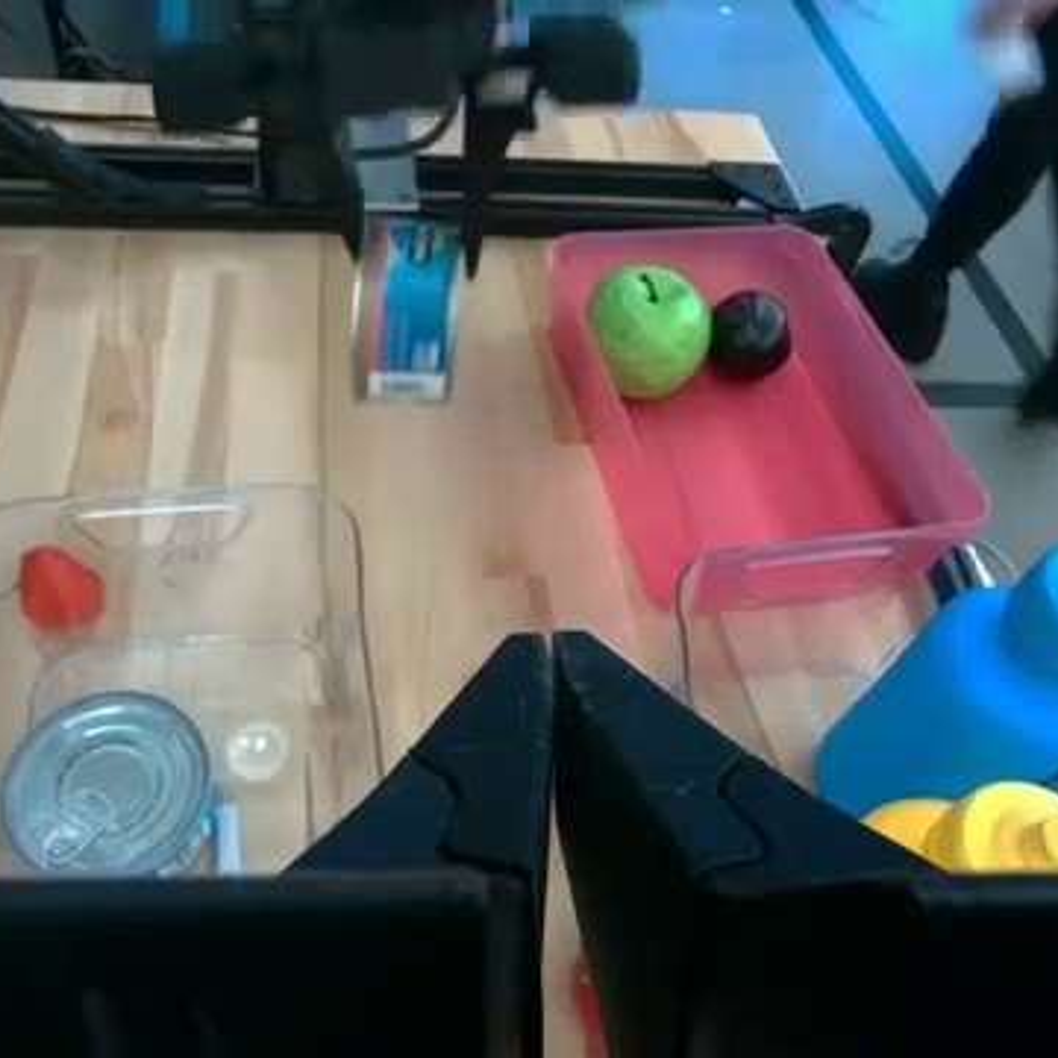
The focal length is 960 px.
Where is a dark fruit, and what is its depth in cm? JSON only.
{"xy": [747, 333], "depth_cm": 61.0}
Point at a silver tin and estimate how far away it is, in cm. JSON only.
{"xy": [130, 771], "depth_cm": 40.7}
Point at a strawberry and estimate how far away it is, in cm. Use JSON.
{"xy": [60, 583], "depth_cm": 46.6}
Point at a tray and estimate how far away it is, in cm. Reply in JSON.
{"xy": [777, 442], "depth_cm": 61.6}
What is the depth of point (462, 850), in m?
0.06
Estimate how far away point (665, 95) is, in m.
2.64
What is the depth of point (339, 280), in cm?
66.6
